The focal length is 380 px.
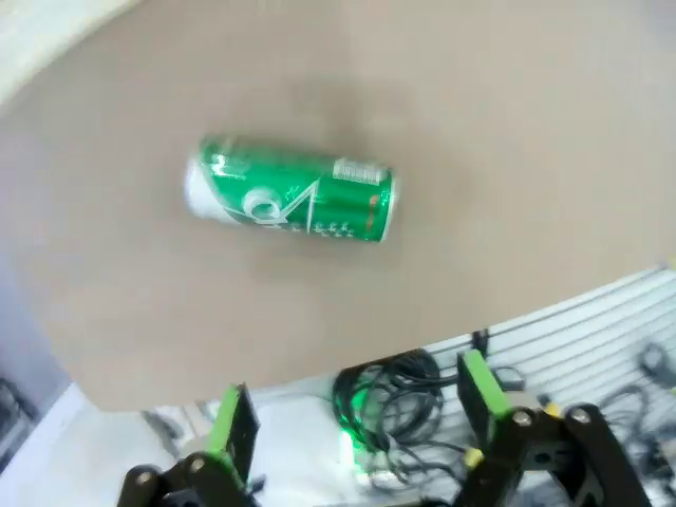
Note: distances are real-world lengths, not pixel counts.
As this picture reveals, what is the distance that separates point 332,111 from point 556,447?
25.0 cm

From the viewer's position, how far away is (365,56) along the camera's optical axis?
245 mm

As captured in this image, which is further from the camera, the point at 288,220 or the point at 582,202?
the point at 582,202

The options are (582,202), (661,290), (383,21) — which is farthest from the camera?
(661,290)

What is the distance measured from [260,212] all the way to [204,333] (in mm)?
153

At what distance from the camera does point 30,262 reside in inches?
12.08

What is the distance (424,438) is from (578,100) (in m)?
0.46

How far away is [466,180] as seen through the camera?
28.0 centimetres

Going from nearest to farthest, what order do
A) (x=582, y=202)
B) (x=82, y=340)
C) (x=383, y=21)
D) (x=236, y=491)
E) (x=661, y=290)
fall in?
(x=236, y=491)
(x=383, y=21)
(x=582, y=202)
(x=82, y=340)
(x=661, y=290)

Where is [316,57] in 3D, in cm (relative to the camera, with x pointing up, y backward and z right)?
(15.6, -24.6, -2.1)

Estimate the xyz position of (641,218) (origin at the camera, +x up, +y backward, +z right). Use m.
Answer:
(0.053, -0.287, 0.285)

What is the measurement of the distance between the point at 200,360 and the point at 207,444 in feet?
0.89

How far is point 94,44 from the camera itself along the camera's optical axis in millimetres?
231

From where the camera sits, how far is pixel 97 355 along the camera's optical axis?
0.35m

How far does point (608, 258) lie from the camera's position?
1.000ft

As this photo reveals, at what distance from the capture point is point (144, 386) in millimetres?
360

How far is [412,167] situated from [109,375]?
0.38 m

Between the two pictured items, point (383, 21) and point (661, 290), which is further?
point (661, 290)

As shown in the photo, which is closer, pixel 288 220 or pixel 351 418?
pixel 288 220

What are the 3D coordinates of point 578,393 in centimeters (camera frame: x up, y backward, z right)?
(-19.5, -52.1, 37.9)

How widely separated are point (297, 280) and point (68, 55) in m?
0.29

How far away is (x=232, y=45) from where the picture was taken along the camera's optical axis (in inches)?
9.46

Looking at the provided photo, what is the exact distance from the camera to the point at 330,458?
427 mm
